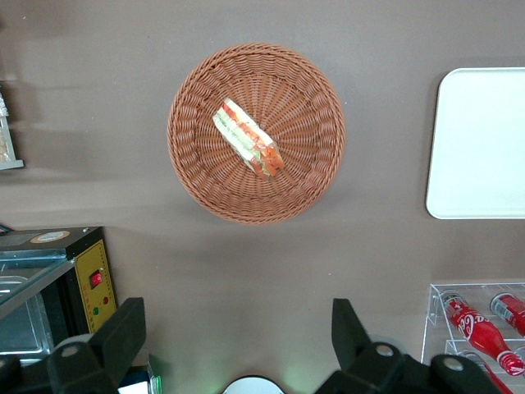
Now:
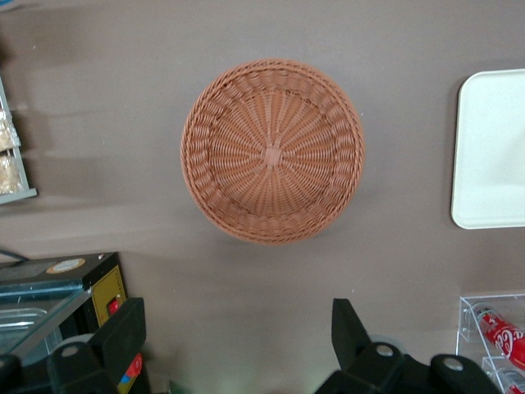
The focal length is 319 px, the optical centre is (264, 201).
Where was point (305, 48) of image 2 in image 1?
[293, 35]
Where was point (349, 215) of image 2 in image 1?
[328, 200]
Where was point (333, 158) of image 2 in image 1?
[316, 144]
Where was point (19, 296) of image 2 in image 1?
[3, 264]
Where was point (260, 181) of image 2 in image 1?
[244, 163]
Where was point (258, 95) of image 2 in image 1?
[246, 79]
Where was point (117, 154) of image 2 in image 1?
[105, 130]
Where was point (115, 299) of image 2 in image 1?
[98, 271]
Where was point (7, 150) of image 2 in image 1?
out of view
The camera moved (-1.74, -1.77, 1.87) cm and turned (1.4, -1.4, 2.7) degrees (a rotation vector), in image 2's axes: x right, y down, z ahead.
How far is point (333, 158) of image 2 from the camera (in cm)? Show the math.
Same point in image 1: (316, 144)
Lens distortion: small
With the camera's turn undone = (316, 144) rotated by (-1.4, 1.4, -2.7) degrees = (321, 149)
Parallax in x = 321 - 333 = -12 px
Pixels from centre = 321 - 264 = 57 px
Depth = (focal length * move right - pixels from centre * move ahead) / parallax = (319 * (-1.74) - 57 * 1.87) / (-12) = (-555.06 - 106.59) / (-12) = -661.65 / (-12) = 55.1 cm
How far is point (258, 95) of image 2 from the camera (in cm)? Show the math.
Same point in image 1: (246, 79)
Lens distortion: small
With the camera's turn undone = (246, 79) rotated by (-1.4, 1.4, -2.7) degrees = (248, 89)
Parallax in x = 248 - 258 = -10 px
Pixels from centre = 248 - 264 = -16 px
Depth = (focal length * move right - pixels from centre * move ahead) / parallax = (319 * (-1.74) - (-16) * 1.87) / (-10) = (-555.06 - (-29.92)) / (-10) = -525.14 / (-10) = 52.5 cm
